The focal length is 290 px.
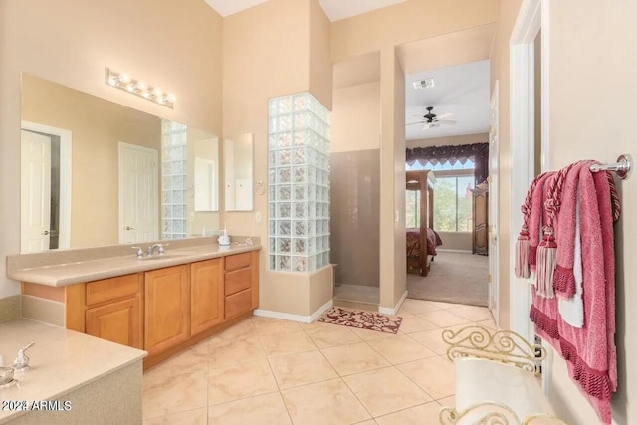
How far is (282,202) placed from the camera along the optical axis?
3.25 metres

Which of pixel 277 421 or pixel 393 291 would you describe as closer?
pixel 277 421

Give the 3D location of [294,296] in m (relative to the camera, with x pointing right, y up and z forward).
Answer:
(-0.27, -0.92, 3.17)

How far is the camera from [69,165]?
2070 mm

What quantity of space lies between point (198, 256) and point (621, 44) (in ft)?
8.86

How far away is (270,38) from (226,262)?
2551mm

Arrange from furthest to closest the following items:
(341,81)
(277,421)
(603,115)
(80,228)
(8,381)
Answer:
(341,81)
(80,228)
(277,421)
(8,381)
(603,115)

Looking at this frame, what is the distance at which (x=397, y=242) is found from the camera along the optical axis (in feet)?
11.6

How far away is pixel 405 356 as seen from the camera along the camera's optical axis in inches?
94.8

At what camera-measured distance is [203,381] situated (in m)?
2.04

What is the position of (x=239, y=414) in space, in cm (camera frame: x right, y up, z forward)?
(-47, -119, 171)

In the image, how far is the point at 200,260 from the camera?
8.45 feet

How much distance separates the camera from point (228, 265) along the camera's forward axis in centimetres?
291

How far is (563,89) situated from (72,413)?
2.29 m

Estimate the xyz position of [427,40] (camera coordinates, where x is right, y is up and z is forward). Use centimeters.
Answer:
(122, 193, 325)

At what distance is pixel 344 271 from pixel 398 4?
12.1 ft

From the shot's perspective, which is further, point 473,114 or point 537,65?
point 473,114

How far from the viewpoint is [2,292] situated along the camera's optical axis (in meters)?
1.76

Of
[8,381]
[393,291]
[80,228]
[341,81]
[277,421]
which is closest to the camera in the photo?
[8,381]

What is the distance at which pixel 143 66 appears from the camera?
263 cm

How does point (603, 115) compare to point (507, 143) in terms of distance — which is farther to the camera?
point (507, 143)

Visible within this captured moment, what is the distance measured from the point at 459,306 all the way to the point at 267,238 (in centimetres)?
259

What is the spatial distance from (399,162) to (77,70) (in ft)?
10.5
